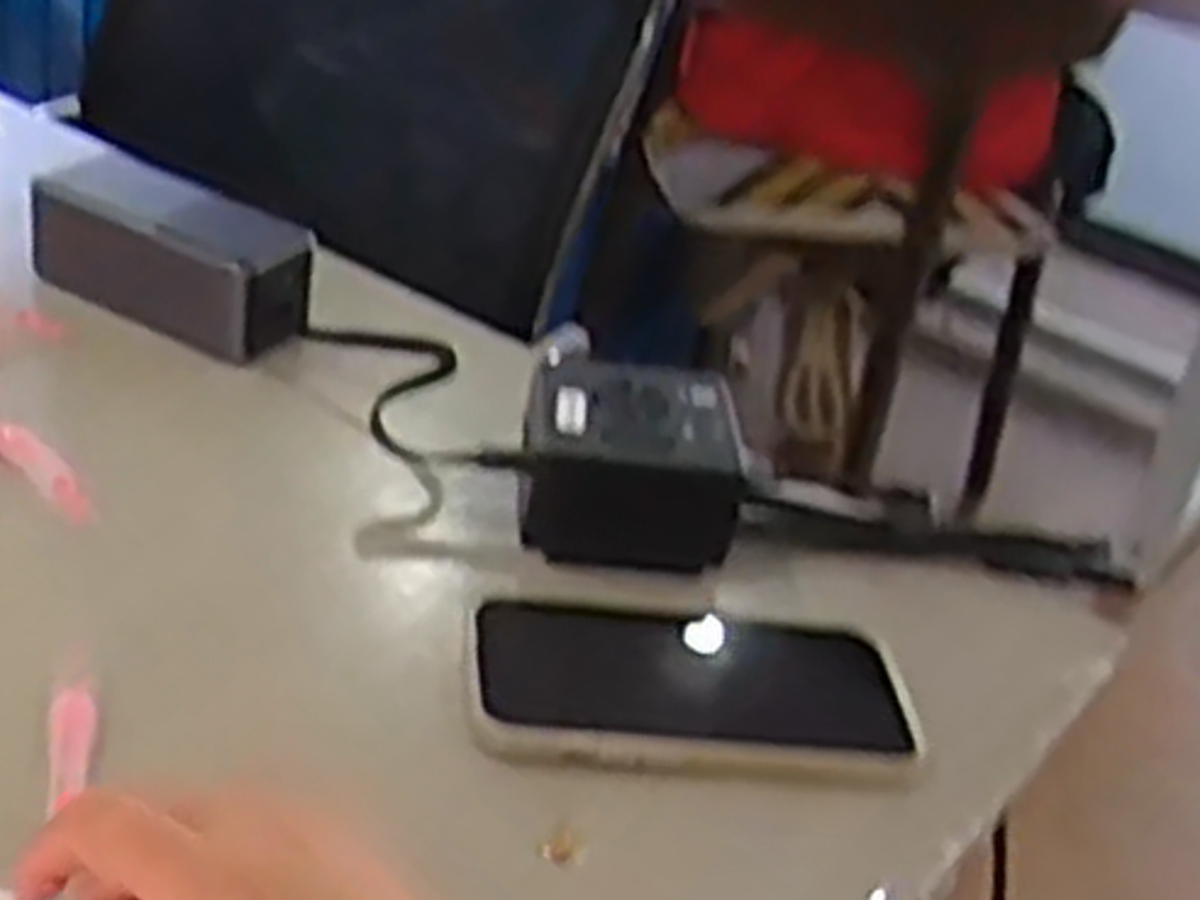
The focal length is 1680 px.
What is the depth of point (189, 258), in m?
0.722
